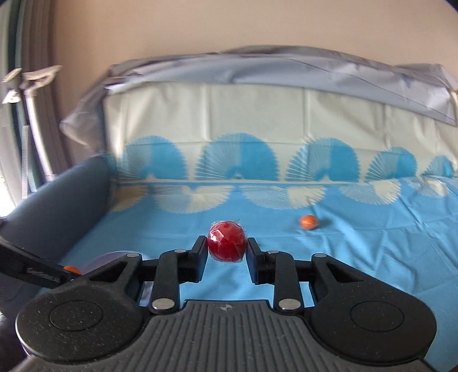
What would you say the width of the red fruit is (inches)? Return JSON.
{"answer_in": 0.9}
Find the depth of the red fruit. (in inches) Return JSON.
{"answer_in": 4.9}
